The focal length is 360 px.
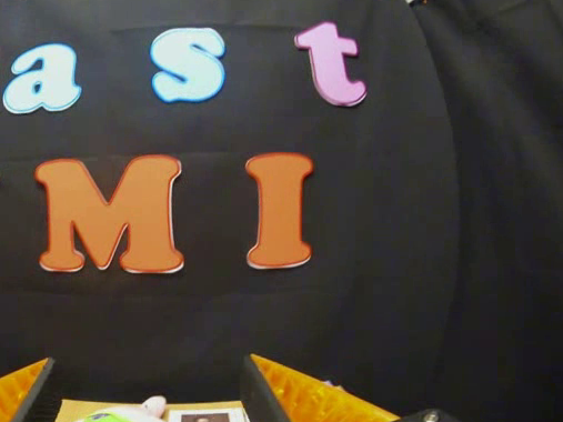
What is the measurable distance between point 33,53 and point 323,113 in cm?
79.0

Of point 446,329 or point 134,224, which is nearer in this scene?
point 134,224

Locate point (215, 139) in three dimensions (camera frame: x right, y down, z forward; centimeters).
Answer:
(-14.7, -19.2, 82.6)

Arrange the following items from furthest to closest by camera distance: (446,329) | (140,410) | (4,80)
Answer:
(446,329) → (4,80) → (140,410)

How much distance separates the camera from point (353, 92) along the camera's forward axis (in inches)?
36.72

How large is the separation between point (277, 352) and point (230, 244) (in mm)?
338

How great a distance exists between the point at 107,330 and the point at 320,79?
904 mm

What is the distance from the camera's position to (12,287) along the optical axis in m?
0.69

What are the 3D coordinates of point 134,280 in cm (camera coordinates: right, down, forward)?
(-32.9, 18.7, 77.3)

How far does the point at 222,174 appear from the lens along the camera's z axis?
82.8 centimetres

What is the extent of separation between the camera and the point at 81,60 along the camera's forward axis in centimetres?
75.1

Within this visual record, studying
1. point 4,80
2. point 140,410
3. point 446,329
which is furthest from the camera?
point 446,329

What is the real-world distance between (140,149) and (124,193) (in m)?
0.13

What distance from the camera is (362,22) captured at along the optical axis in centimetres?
96.1

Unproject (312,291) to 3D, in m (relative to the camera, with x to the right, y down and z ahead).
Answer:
(0.085, 0.222, 0.882)

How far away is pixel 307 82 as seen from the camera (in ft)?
2.93

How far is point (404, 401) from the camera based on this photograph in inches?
37.05

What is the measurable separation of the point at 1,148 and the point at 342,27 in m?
1.02

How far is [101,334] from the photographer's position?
0.75 metres

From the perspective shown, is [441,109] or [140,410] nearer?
[140,410]

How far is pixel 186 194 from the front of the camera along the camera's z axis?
805mm

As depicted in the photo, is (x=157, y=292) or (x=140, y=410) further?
(x=157, y=292)

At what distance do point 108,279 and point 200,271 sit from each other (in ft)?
0.71
